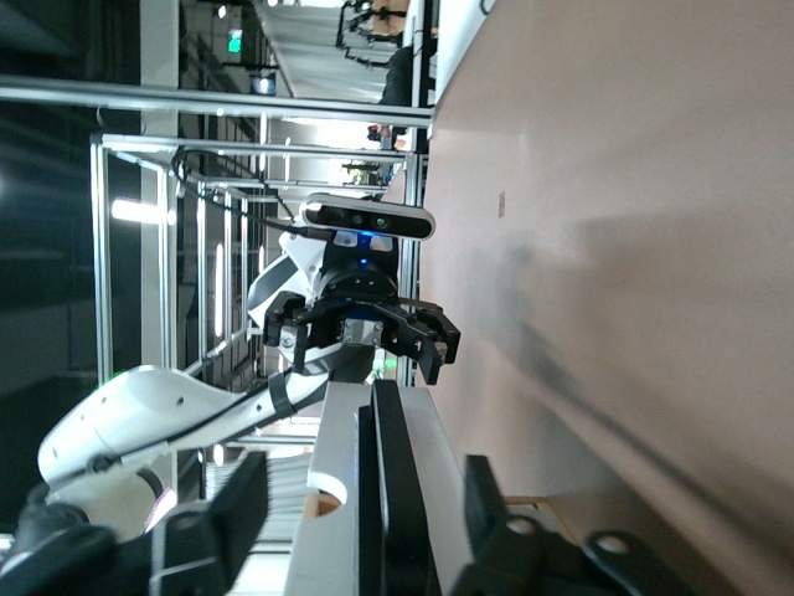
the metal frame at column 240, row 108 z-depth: 44.8 inches
